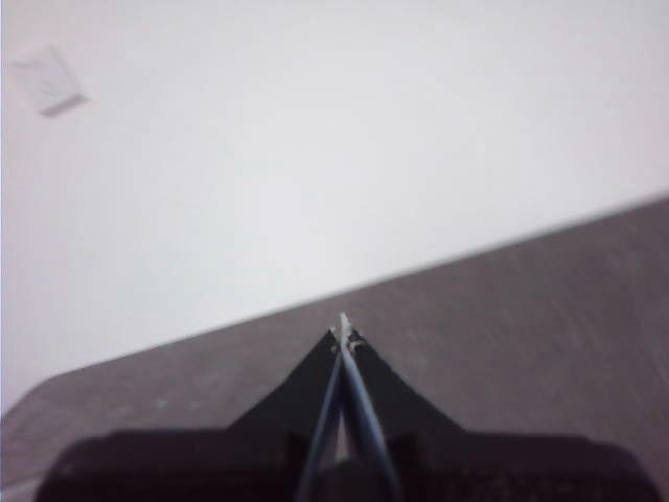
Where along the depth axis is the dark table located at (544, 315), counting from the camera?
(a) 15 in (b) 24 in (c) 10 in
b
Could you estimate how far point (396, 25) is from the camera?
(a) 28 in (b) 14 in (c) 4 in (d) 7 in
a
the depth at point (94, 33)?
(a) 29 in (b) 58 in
a
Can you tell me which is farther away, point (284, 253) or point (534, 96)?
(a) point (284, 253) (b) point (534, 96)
a
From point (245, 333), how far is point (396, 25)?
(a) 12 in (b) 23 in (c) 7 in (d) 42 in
b
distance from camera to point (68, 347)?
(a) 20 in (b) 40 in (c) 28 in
b
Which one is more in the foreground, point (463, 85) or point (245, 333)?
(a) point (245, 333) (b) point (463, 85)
b
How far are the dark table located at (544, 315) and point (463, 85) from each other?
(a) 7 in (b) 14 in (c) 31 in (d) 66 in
b
